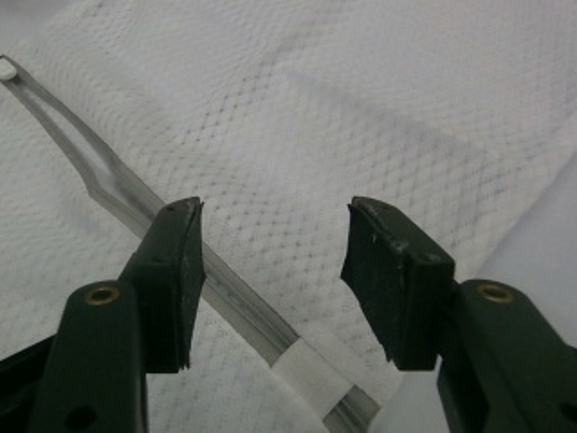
Operator: Can the camera see the zipper right now? Write 1 for yes and 0 for no.
Robot: 1
Operator: Between pixel (33, 82) and pixel (237, 174), which is further from where the shot was taken?
Robot: pixel (33, 82)
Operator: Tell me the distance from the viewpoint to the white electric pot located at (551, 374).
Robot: I can't find the white electric pot in this picture.
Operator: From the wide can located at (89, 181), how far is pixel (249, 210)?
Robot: The camera can't see the wide can from here.
